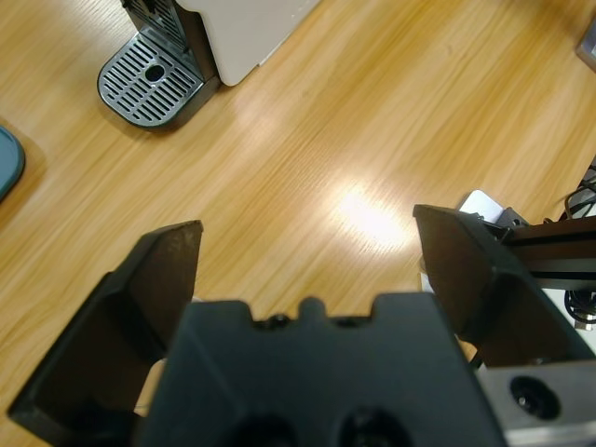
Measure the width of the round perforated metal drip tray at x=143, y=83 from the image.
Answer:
around 81 millimetres
